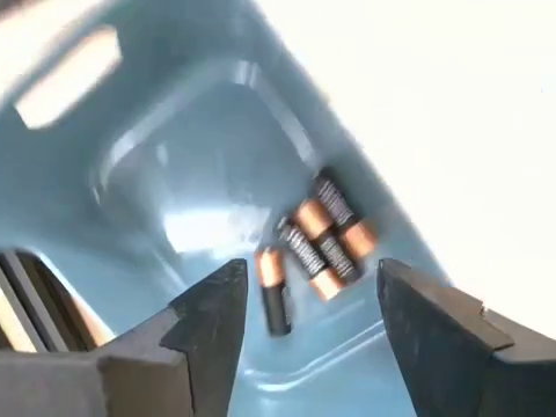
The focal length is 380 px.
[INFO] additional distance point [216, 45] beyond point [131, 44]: 4 cm
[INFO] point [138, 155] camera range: 20 cm
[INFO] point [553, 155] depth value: 19 cm
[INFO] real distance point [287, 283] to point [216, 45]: 13 cm
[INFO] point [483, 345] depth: 6 cm
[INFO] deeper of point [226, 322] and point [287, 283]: point [287, 283]
